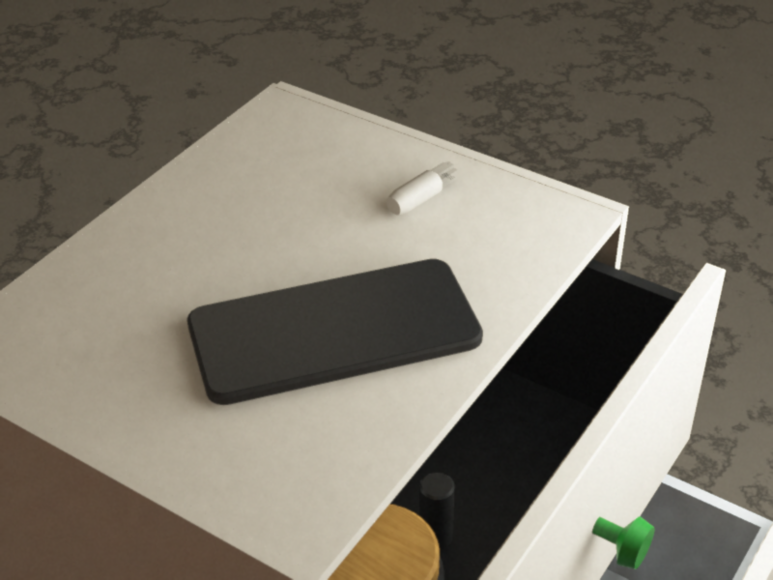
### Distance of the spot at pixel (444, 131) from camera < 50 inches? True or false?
false

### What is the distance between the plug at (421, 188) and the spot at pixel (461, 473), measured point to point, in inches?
7.2 inches

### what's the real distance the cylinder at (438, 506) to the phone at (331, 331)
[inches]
5.2 inches

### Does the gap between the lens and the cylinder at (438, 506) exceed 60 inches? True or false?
false

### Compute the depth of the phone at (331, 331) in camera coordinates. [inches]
26.2 inches

